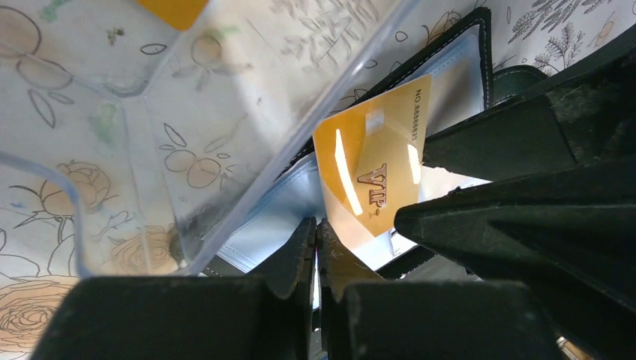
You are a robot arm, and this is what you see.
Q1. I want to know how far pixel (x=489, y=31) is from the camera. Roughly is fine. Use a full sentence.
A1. The range from the camera to pixel (x=489, y=31) is 0.13 m.

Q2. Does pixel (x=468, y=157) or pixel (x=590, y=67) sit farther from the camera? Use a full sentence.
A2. Given pixel (x=468, y=157) and pixel (x=590, y=67), the farther one from the lens is pixel (x=468, y=157).

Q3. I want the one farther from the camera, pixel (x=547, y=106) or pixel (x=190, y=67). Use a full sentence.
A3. Between pixel (x=547, y=106) and pixel (x=190, y=67), the one lying at greater depth is pixel (x=547, y=106).

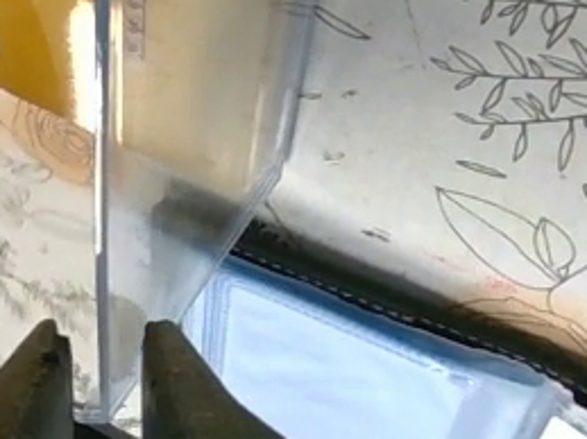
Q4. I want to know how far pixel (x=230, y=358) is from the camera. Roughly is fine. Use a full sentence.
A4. The range from the camera to pixel (x=230, y=358) is 0.22 m.

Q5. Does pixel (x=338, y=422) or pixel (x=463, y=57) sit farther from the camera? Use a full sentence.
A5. Given pixel (x=338, y=422) and pixel (x=463, y=57), the farther one from the lens is pixel (x=338, y=422).

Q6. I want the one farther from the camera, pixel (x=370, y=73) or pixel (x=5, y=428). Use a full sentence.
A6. Between pixel (x=370, y=73) and pixel (x=5, y=428), the one lying at greater depth is pixel (x=370, y=73).

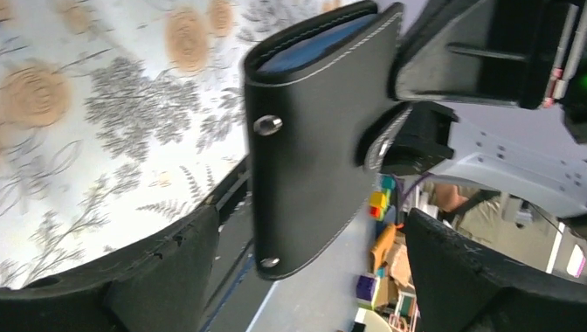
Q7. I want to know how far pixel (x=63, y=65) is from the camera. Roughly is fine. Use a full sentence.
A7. The range from the camera to pixel (x=63, y=65) is 0.18 m.

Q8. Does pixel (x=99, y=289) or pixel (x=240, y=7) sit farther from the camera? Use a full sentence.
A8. Given pixel (x=99, y=289) and pixel (x=240, y=7), the farther one from the lens is pixel (x=240, y=7).

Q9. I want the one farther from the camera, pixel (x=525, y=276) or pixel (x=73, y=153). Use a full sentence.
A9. Between pixel (x=525, y=276) and pixel (x=73, y=153), the one lying at greater depth is pixel (x=73, y=153).

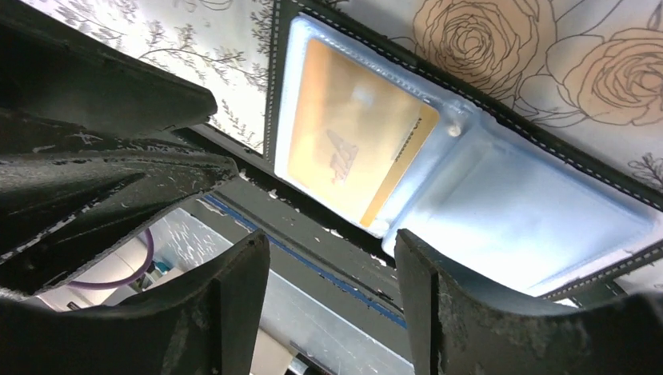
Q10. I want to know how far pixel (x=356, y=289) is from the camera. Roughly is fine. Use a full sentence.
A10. The range from the camera to pixel (x=356, y=289) is 0.26 m.

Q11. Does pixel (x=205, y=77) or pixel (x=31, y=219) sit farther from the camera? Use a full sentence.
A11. Given pixel (x=205, y=77) and pixel (x=31, y=219), the farther one from the lens is pixel (x=205, y=77).

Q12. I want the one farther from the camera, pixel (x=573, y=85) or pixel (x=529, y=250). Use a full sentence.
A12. Between pixel (x=573, y=85) and pixel (x=529, y=250), the one lying at greater depth is pixel (x=529, y=250).

